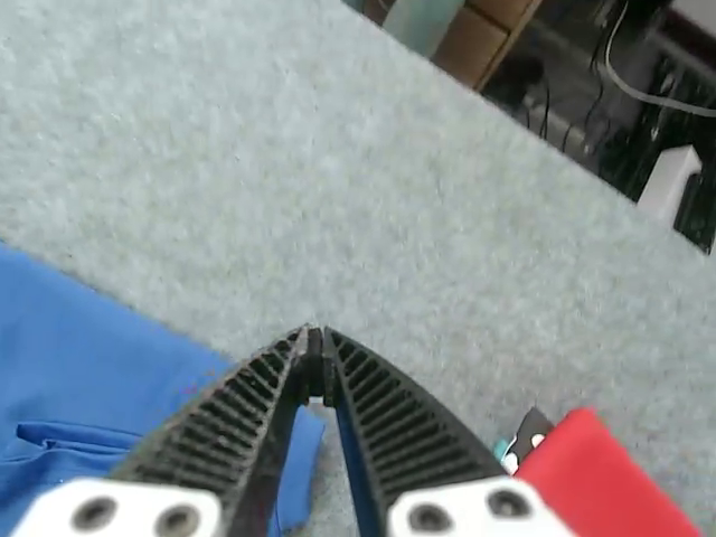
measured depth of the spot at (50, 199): 30.3 centimetres
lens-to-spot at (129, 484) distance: 7.6 centimetres
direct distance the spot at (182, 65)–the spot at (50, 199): 12.1 centimetres
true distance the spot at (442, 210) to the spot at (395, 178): 3.8 centimetres
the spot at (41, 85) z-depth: 32.3 centimetres
